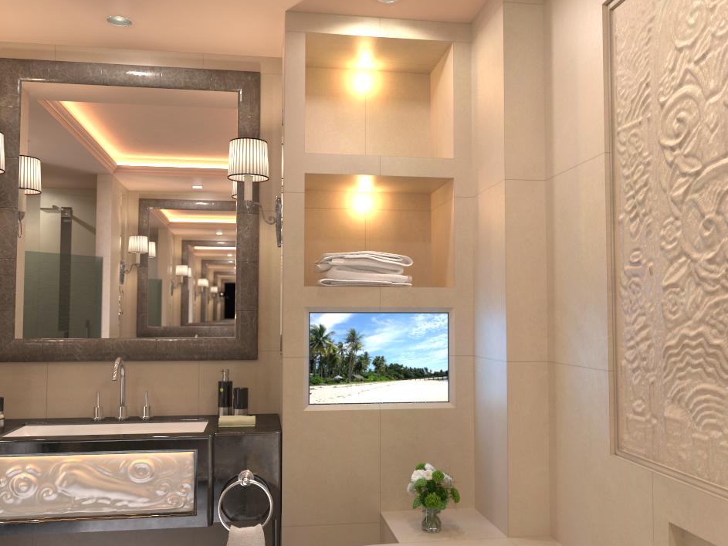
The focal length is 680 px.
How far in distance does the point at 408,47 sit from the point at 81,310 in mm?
1799

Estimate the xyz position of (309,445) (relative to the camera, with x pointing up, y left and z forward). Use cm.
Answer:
(-66, 21, 262)

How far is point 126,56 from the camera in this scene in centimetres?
309

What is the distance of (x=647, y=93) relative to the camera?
1.85 metres

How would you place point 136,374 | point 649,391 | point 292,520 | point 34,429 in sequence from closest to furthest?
point 649,391
point 292,520
point 34,429
point 136,374

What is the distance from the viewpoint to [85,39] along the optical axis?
9.81ft

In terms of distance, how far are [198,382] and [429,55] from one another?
1.76 meters

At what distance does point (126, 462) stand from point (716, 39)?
2.27 metres

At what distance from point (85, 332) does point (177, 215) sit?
2.12 feet

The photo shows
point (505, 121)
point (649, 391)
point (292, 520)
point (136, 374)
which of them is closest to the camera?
point (649, 391)

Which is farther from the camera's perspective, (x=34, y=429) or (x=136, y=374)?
(x=136, y=374)

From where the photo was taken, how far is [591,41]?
2110 mm

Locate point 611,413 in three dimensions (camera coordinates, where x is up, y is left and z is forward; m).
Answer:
(-0.41, -0.71, 1.97)

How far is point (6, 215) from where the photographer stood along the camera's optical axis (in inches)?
116

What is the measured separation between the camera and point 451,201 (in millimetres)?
2814

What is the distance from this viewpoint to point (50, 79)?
301cm

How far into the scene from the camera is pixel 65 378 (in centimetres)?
297

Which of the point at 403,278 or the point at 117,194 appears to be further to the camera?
the point at 117,194

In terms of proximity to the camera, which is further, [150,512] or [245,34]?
[245,34]

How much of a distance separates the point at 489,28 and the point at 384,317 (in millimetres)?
1178

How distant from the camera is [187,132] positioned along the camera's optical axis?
3095mm

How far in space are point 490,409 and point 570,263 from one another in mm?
648

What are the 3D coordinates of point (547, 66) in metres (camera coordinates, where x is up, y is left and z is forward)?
(0.73, -0.65, 2.43)
